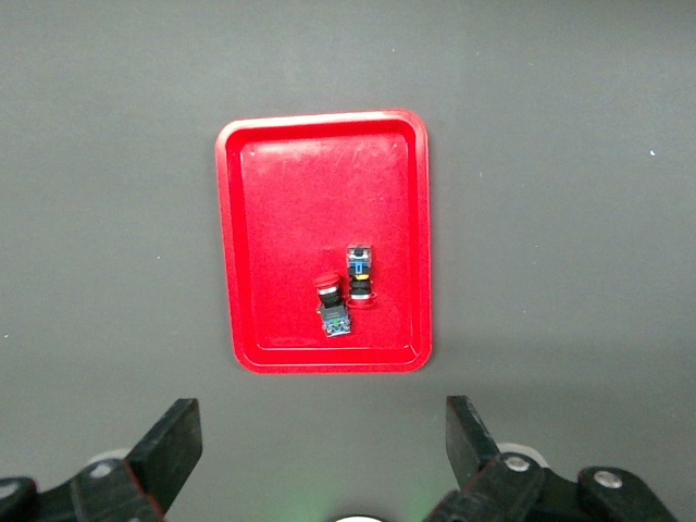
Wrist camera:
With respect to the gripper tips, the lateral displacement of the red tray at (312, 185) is 4.1 cm left.
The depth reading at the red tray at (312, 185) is 55.7 cm.
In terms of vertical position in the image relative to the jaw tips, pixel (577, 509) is further down.
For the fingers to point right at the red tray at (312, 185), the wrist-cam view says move up.
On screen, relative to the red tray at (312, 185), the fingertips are lower.
